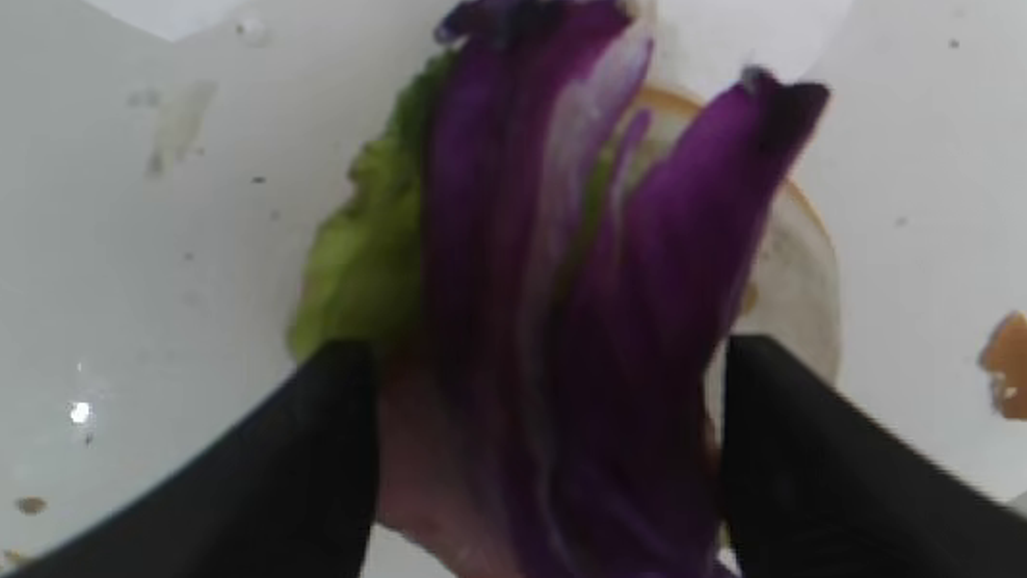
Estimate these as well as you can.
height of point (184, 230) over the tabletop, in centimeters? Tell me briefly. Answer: Measured up from the tabletop, point (184, 230) is at 0.0 cm.
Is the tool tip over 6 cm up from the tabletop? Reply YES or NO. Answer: NO
